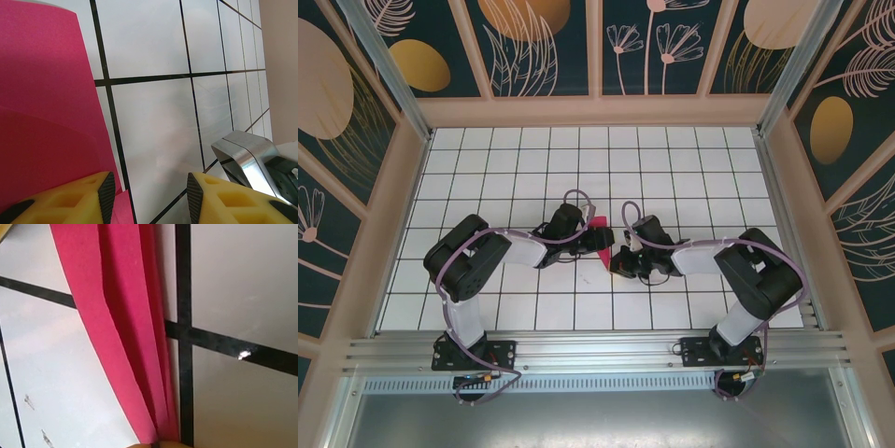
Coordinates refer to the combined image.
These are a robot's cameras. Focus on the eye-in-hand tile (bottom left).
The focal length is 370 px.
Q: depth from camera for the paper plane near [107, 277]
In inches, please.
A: around 3.4 inches
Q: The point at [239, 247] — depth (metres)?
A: around 0.063 metres
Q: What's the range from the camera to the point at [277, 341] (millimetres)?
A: around 64 millimetres
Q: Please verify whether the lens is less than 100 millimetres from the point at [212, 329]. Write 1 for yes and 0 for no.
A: 1
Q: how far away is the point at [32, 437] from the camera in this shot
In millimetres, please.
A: around 163 millimetres
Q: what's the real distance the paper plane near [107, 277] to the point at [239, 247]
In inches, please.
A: around 1.3 inches
